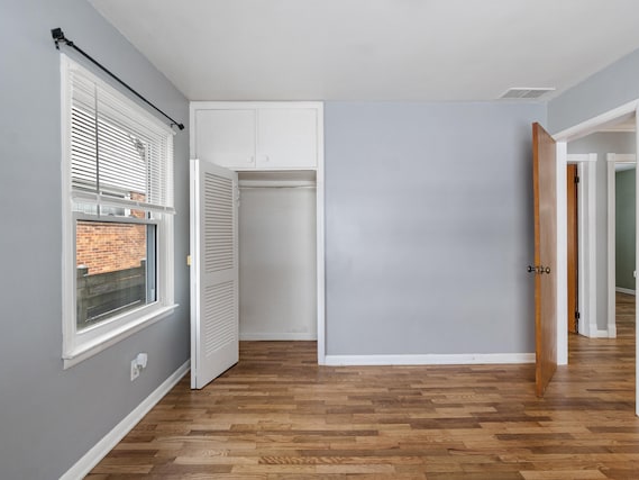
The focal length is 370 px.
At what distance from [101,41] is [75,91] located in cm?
42

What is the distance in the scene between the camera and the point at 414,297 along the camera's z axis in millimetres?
3497

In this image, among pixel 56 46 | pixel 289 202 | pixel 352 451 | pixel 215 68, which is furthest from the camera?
pixel 289 202

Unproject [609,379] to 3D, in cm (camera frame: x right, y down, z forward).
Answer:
(245, 117, 306)

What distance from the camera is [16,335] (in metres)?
1.53

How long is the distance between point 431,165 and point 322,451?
8.43 feet

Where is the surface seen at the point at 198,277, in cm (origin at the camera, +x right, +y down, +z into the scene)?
(-97, 30, 300)

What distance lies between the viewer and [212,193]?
3173 mm

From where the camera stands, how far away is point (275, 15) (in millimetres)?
2122

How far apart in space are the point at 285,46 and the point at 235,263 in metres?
1.96

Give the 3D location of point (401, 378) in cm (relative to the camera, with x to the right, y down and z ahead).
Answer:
(71, 119, 316)

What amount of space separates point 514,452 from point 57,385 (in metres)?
2.41

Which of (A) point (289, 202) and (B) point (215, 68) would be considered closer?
(B) point (215, 68)

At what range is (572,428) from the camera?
2304mm

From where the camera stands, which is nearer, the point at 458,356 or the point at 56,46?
the point at 56,46

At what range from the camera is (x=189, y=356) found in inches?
135

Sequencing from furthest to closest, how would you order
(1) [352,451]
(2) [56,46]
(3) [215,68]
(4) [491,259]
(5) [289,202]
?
(5) [289,202]
(4) [491,259]
(3) [215,68]
(1) [352,451]
(2) [56,46]

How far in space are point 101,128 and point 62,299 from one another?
1.01 metres

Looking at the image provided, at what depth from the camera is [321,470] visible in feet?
6.40

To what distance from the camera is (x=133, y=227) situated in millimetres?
2594

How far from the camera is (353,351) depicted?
3.51 meters

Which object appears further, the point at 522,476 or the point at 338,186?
the point at 338,186

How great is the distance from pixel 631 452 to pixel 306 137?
321 centimetres
